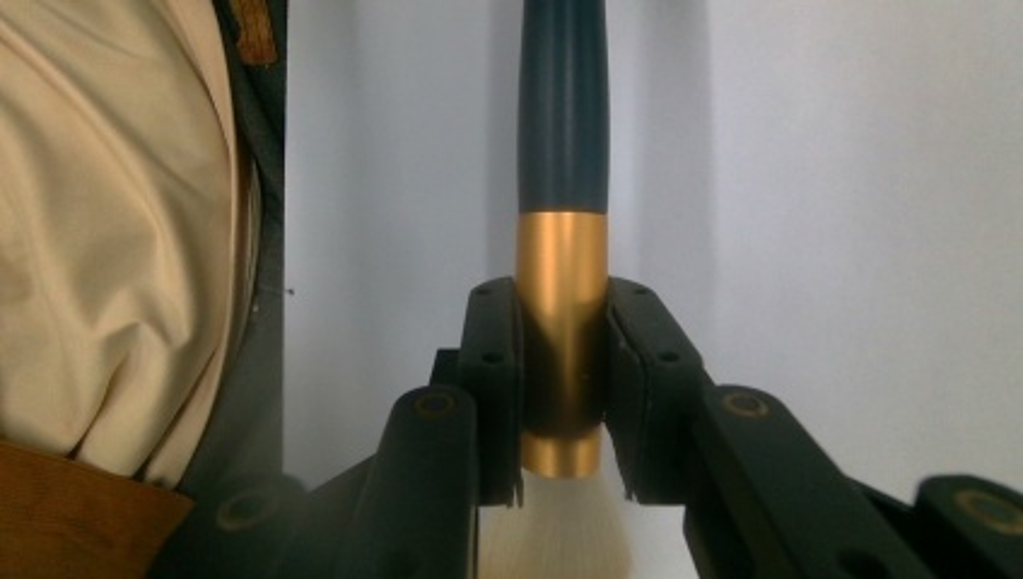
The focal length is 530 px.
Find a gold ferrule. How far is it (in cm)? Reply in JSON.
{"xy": [563, 235], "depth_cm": 8.0}
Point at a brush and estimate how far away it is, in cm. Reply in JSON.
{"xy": [556, 536], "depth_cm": 14.5}
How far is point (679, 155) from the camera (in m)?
0.14
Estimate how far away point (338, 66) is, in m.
0.15
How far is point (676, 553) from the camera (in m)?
0.14
